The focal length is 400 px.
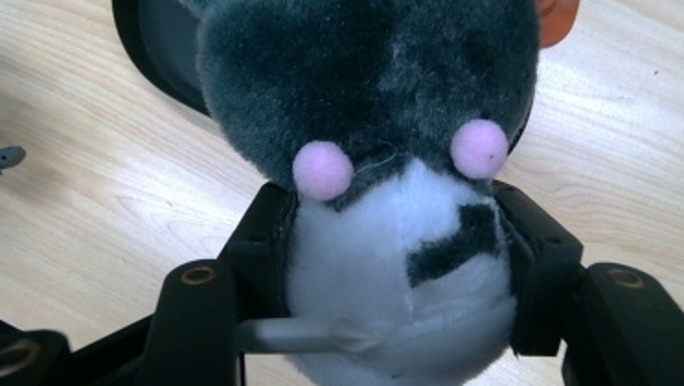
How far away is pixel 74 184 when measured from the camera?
32.3 cm

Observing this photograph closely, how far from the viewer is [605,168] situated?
273 millimetres

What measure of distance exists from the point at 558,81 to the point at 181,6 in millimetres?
278

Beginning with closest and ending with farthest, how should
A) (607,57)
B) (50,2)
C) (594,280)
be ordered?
(594,280)
(607,57)
(50,2)

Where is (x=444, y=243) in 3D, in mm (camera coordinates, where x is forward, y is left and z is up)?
(72, -19, -9)

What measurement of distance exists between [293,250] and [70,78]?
0.33 meters

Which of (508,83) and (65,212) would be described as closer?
(508,83)

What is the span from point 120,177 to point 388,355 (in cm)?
31.0

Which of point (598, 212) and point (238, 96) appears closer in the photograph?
point (238, 96)

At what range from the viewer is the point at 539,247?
74mm

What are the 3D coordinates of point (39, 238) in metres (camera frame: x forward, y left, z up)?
(0.330, 0.247, -0.037)

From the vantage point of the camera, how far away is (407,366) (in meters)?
0.07

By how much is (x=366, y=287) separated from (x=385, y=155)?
2.4cm

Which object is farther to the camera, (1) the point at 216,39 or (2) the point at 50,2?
(2) the point at 50,2

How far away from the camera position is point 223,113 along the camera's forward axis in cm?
7.6

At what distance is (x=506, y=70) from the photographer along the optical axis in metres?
0.07

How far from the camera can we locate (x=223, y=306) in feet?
0.21

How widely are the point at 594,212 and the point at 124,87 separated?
36.2cm

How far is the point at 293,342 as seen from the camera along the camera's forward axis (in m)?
0.07

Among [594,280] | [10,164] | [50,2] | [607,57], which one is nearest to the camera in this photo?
[594,280]

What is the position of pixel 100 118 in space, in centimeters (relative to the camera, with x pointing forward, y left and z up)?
(31.7, 18.9, 5.8)

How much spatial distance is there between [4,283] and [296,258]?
1.237 ft

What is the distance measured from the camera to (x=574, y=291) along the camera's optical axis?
0.07m
